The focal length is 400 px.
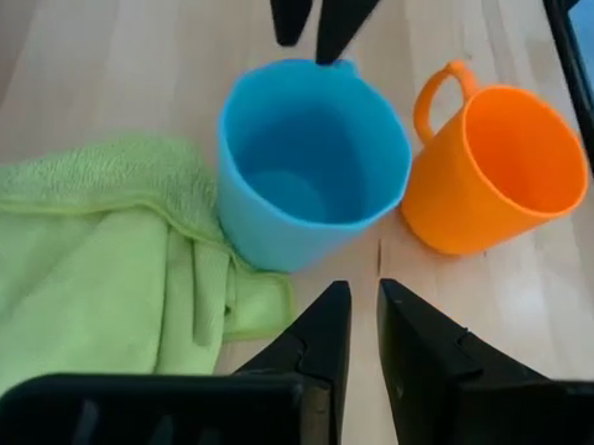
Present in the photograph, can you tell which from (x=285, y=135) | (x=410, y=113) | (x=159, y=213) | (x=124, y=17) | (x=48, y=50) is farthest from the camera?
(x=410, y=113)

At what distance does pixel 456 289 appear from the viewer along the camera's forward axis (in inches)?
10.86

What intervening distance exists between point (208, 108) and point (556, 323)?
300 millimetres

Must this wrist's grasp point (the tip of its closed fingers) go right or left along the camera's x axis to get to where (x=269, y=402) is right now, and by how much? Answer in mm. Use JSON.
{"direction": "left", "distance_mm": 21}

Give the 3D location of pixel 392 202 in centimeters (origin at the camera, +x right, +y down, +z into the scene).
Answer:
(4.2, -0.9, 17.1)

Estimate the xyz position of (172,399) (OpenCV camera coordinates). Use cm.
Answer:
(-1.1, 1.5, 3.5)

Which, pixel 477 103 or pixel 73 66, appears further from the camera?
pixel 73 66

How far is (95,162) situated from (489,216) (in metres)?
0.218

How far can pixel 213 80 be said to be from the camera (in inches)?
11.45

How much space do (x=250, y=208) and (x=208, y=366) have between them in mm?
94

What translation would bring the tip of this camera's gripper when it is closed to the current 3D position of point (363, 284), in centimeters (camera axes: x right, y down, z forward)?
(2.6, 2.1, 15.3)

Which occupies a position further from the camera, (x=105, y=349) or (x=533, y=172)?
(x=533, y=172)

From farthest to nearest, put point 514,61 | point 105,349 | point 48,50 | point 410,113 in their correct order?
point 514,61, point 410,113, point 48,50, point 105,349

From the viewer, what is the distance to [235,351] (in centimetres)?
22.7

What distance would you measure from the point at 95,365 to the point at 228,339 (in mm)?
69

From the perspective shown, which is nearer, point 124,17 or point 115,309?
point 115,309

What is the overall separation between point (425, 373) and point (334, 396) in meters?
0.018

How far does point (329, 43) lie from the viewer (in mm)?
170

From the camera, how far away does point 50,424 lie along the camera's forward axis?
0.037 meters

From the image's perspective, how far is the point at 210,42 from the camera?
0.993ft

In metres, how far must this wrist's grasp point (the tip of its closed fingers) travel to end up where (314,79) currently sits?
0.130

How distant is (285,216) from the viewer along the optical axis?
0.532ft

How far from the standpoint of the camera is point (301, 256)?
0.204 meters

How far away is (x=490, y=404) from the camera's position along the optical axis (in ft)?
0.148

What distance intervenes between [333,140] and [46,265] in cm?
16.3

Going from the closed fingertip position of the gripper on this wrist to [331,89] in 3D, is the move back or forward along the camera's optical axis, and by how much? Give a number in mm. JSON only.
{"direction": "forward", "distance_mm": 96}

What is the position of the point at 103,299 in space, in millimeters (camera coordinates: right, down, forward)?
(-89, 36, 191)
